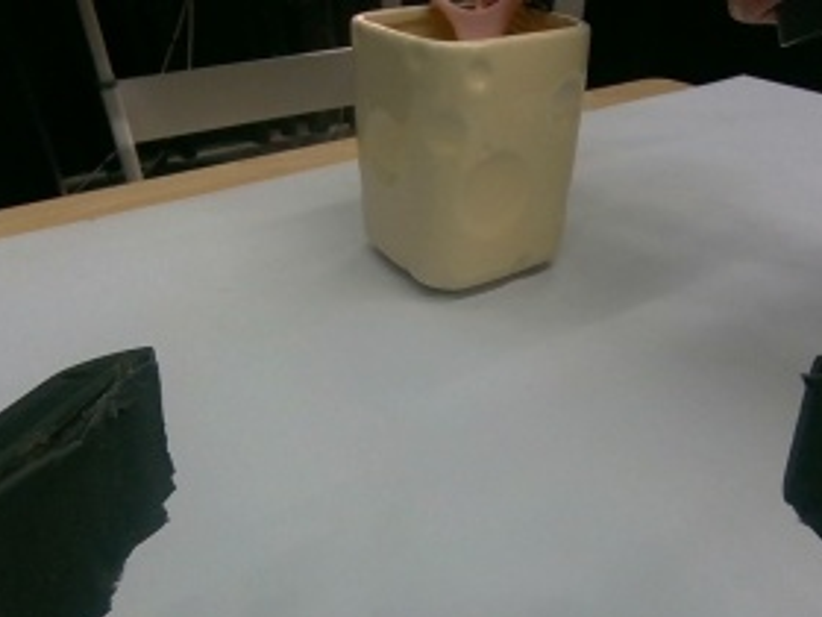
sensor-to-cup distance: 244 millimetres
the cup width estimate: 97 millimetres
